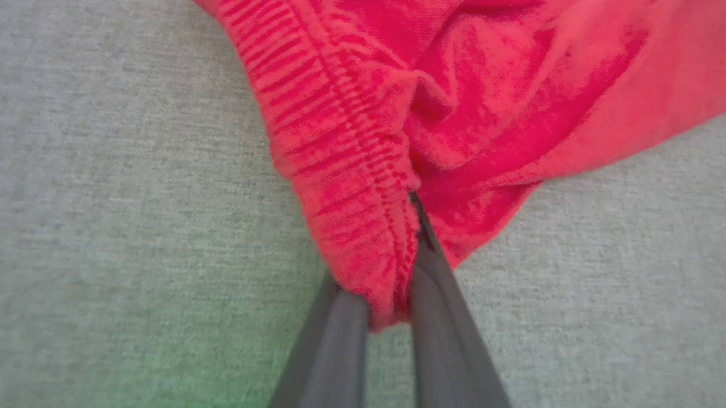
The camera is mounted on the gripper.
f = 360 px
I need the actual distance from point (343, 74) to point (251, 167), not the on-screen one. Tell me briefly. Answer: ~0.040 meters
Quick one: depth of point (615, 65)? Tell me briefly. Answer: Roughly 0.123 meters.
Point (150, 137) is less than 0.06 meters from camera, true? Yes or no? Answer: no
